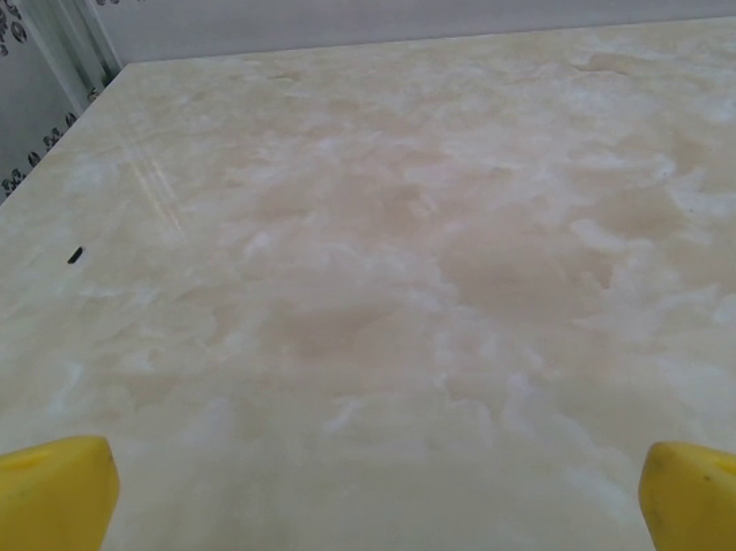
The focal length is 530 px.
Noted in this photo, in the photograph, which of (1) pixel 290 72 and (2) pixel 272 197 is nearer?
(2) pixel 272 197

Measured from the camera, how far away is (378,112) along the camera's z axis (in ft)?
1.076

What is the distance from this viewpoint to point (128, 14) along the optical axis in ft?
1.413

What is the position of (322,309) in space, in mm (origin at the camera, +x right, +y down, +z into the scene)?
(-19, 14, 226)

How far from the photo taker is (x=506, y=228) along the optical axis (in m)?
0.242

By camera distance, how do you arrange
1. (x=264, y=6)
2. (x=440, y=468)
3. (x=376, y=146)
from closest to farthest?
1. (x=440, y=468)
2. (x=376, y=146)
3. (x=264, y=6)

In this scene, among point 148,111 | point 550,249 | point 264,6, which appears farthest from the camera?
point 264,6

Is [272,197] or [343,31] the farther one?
[343,31]

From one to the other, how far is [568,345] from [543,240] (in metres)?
0.056

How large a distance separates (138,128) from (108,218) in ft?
0.313

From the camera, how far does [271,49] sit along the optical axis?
43.5 cm

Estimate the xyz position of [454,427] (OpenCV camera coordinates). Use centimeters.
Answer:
(3.0, 5.2, 18.2)

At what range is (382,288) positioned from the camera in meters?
0.228

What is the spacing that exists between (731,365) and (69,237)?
310mm

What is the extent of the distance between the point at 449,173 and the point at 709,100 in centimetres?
15.5

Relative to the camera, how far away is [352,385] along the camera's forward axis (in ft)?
0.651

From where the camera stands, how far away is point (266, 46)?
433 mm

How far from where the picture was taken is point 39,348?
0.234 metres

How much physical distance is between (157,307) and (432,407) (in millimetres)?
133

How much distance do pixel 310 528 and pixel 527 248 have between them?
14.3 cm

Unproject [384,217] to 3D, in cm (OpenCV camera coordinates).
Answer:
(0.8, -2.8, 26.0)

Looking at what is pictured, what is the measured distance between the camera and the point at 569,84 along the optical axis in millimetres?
321

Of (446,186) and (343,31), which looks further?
(343,31)
